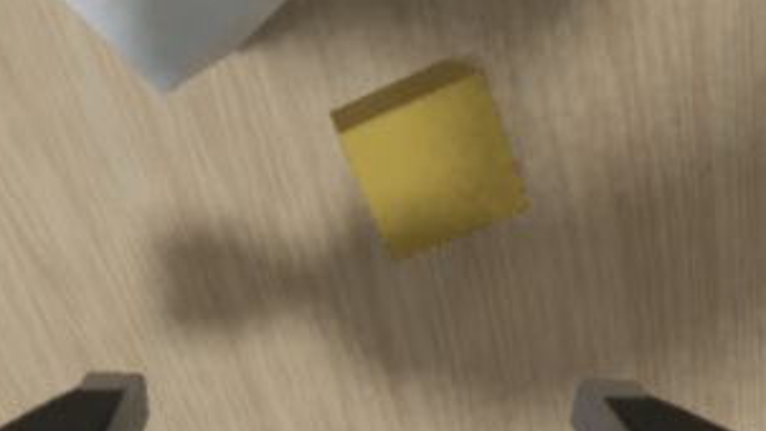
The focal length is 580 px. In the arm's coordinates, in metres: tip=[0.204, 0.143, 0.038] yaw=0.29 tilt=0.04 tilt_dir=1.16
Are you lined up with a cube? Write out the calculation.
Cube: pixel (432, 158)
Going straight down, the gripper lands at: (337, 266)
Offset right in the picture: about 0.016 m
Offset up in the picture: about 0.037 m
Picture right, in the arm's axes = (cos(yaw), sin(yaw)) = (cos(0.29), sin(0.29)) = (0.958, 0.286)
Picture up, in the arm's axes = (-sin(yaw), cos(yaw)) = (-0.286, 0.958)
Move = offset right * picture right + offset up * picture up = 0.016 * (0.958, 0.286) + 0.037 * (-0.286, 0.958) = (0.005, 0.040) m
New position = tip + move = (0.204, 0.143) + (0.005, 0.040) = (0.209, 0.183) m
Length of the move = sqrt(0.005^2 + 0.040^2) = 0.040 m
Lined up (within 0.02 m)? 0.040 >= 0.02, so no
